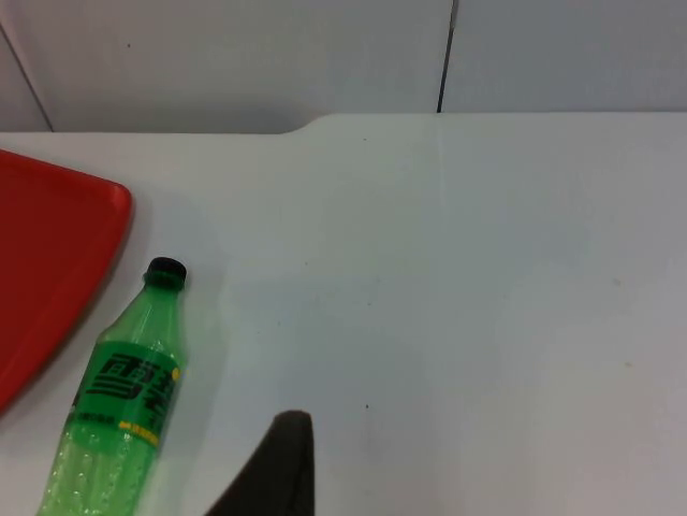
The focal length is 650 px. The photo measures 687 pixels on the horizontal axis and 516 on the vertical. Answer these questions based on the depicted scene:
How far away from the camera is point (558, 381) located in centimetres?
49.6

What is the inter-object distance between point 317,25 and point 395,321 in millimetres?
268

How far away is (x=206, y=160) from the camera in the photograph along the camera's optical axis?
62.8 centimetres

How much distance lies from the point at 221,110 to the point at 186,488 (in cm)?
37.6

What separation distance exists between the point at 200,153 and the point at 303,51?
0.452 ft

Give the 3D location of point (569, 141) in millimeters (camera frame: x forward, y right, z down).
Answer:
(635, 219, -130)

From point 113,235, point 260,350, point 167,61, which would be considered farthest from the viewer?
point 167,61

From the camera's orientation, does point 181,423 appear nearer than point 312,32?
Yes

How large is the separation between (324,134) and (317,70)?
61mm

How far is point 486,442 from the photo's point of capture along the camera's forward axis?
1.541ft

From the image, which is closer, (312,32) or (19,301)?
(19,301)

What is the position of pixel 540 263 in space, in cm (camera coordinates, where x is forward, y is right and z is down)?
(55.6, 16.8, -1.1)

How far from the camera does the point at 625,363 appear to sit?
0.50m

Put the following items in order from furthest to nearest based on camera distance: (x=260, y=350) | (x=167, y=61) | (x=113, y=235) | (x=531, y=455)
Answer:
(x=167, y=61) → (x=113, y=235) → (x=260, y=350) → (x=531, y=455)

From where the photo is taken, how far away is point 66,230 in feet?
1.88

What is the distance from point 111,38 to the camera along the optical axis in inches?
23.16

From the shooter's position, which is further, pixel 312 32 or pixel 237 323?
pixel 312 32

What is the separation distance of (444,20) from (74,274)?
1.235ft

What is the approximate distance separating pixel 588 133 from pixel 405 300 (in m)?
0.27

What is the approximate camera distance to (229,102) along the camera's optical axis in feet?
2.14

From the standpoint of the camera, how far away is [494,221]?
1.907ft

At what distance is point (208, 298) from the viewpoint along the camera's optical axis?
1.775 ft

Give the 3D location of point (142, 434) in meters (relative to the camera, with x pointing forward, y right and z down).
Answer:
(0.429, -0.130, 0.103)
